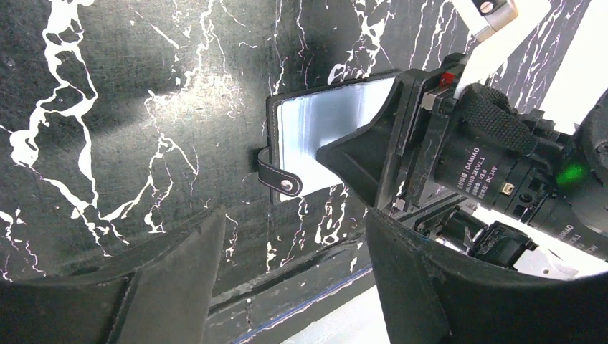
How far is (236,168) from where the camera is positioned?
250 millimetres

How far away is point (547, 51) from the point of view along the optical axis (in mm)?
490

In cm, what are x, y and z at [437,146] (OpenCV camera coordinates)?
(8.2, -1.7, 18.3)

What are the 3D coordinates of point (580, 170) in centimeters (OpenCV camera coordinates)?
(13.1, -0.2, 14.2)

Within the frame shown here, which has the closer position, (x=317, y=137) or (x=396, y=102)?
(x=396, y=102)

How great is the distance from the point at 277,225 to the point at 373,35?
0.197 metres

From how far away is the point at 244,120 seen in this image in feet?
0.767

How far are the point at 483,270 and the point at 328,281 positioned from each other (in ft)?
1.241

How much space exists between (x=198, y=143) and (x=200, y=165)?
1.8 centimetres

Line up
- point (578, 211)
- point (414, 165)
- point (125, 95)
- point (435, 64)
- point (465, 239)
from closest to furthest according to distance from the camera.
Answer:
point (578, 211), point (125, 95), point (414, 165), point (435, 64), point (465, 239)

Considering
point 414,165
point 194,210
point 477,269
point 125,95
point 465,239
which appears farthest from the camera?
point 465,239

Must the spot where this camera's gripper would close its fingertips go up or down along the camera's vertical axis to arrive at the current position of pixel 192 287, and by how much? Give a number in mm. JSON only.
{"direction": "down", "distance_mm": 20}

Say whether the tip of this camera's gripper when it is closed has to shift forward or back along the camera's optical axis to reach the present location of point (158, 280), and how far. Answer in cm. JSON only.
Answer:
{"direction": "back", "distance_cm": 7.0}

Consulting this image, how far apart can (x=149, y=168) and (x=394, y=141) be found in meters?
0.162

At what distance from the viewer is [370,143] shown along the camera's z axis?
22.5 cm

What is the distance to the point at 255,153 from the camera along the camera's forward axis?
0.254 meters

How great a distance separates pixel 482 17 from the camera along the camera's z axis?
0.158m

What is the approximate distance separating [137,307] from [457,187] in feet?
0.616

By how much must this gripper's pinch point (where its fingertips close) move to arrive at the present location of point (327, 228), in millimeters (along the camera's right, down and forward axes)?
(36, 44, 214)

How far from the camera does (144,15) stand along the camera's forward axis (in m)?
0.167

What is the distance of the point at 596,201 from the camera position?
0.138 metres

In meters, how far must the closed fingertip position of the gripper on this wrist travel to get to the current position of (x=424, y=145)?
0.095

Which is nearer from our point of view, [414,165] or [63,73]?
[63,73]

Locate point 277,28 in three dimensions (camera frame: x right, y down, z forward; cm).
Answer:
(-1.5, -10.2, 21.5)

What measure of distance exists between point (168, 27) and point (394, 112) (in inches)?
5.69

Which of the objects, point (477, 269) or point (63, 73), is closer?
point (477, 269)

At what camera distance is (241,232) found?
0.942 ft
